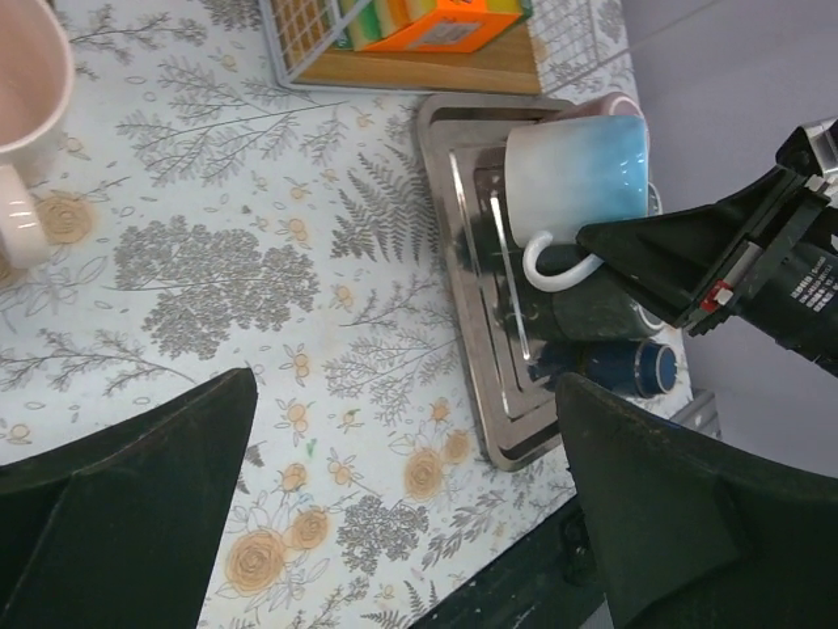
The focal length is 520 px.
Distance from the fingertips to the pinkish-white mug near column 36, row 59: 9.1 inches.
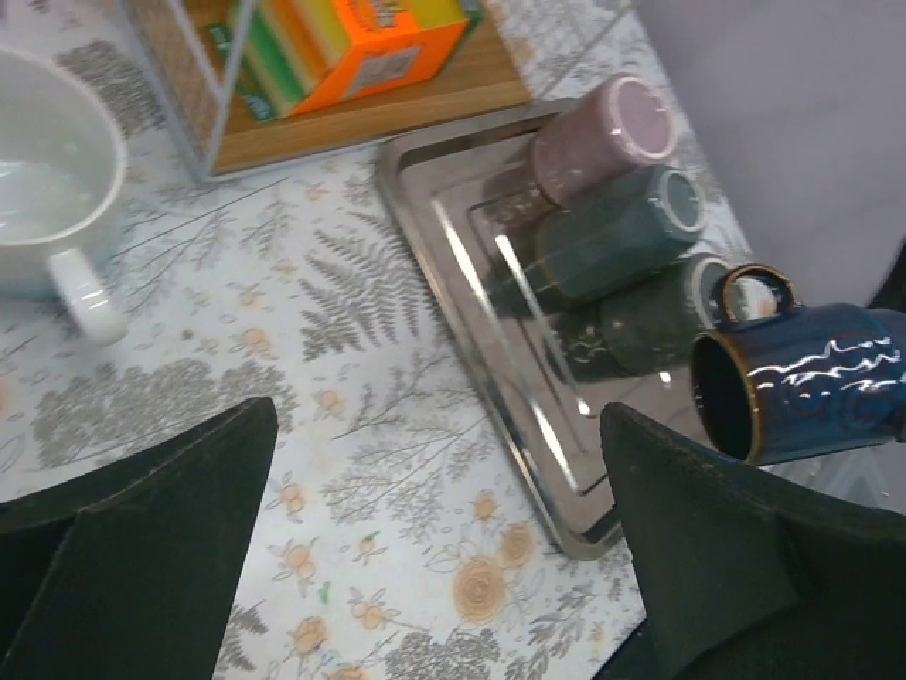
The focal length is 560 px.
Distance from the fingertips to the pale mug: 9.9 inches.
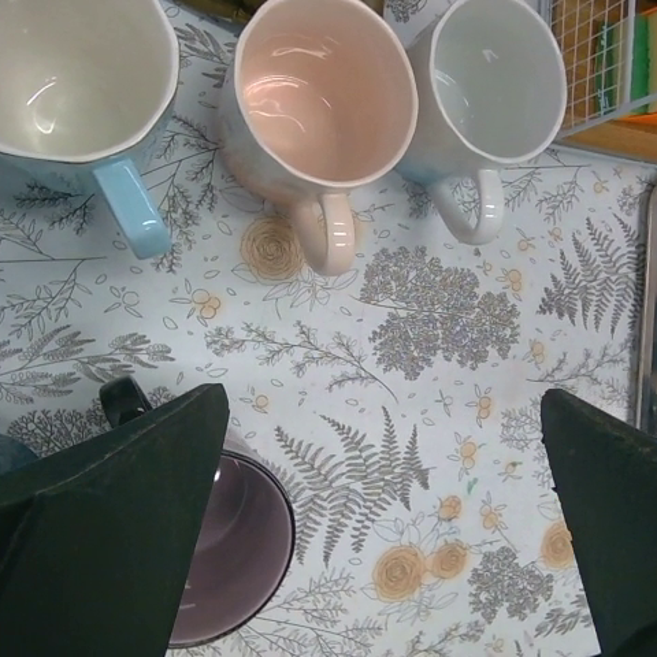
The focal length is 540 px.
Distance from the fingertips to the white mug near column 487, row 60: 9.9 inches.
